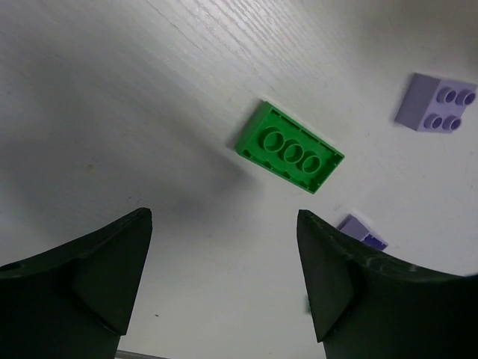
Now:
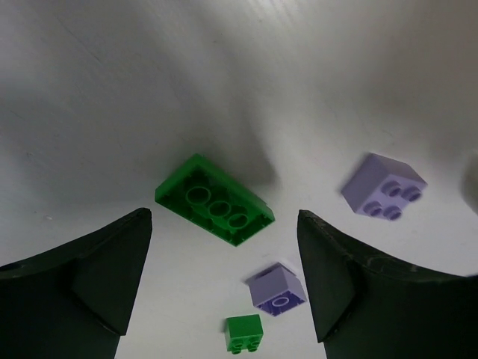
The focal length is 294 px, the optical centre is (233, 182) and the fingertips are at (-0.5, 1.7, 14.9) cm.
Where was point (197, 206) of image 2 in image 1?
[274, 154]
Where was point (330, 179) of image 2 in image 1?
[383, 108]
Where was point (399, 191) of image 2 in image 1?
[454, 96]
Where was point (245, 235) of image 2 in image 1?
[320, 179]
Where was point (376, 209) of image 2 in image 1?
[435, 120]
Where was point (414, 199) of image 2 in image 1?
[469, 102]
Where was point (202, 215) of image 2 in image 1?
[279, 165]
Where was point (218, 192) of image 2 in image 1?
[291, 134]
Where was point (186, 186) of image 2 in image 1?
[262, 133]
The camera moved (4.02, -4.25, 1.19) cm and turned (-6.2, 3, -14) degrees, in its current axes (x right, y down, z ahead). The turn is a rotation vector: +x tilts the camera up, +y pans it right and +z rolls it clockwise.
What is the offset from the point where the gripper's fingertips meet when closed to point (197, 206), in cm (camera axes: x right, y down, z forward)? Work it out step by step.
Match in image 1: (274, 154)
Lens distortion: small
Corrected for the turn = (274, 154) rotated by (6.2, -3, 14) degrees = (268, 131)
Disparity in y = 131 - 206 = -75 px
Pixels from centre = 131 - 182 = -51 px
Depth = (focal length * move down - pixels from centre * move ahead) / disparity = (294 * (-4.25) - (-51) * 1.19) / (-75) = (-1249.5 - (-60.69)) / (-75) = -1188.81 / (-75) = 15.9 cm
Right of the camera = (x - centre x) * depth / focal length = (197 - 233) * 15.9 / 294 = -1.9 cm
Down from the camera = (y - centre y) * depth / focal length = (206 - 182) * 15.9 / 294 = 1.3 cm
From the fingertips = (right, down, depth) - fingertips = (-1.9, 1.3, 15.9) - (-0.5, 1.7, 14.9) = (-1.4, -0.4, 1.0) cm
Would closing now pinch that exact spot? maybe
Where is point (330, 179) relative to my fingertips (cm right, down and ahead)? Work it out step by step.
Match in image 1: (383, 108)
Lens distortion: small
Corrected for the turn = (383, 108) rotated by (6.2, -3, 14) degrees = (385, 113)
Disparity in y = 113 - 179 = -66 px
Pixels from centre = 113 - 182 = -69 px
Depth = (focal length * move down - pixels from centre * move ahead) / disparity = (294 * (-4.25) - (-69) * 1.19) / (-66) = (-1249.5 - (-82.11)) / (-66) = -1167.39 / (-66) = 17.7 cm
Right of the camera = (x - centre x) * depth / focal length = (330 - 233) * 17.7 / 294 = 5.8 cm
Down from the camera = (y - centre y) * depth / focal length = (179 - 182) * 17.7 / 294 = -0.2 cm
From the fingertips = (right, down, depth) - fingertips = (5.8, -0.2, 17.7) - (-0.5, 1.7, 14.9) = (6.3, -1.9, 2.8) cm
Would closing now pinch that exact spot? no
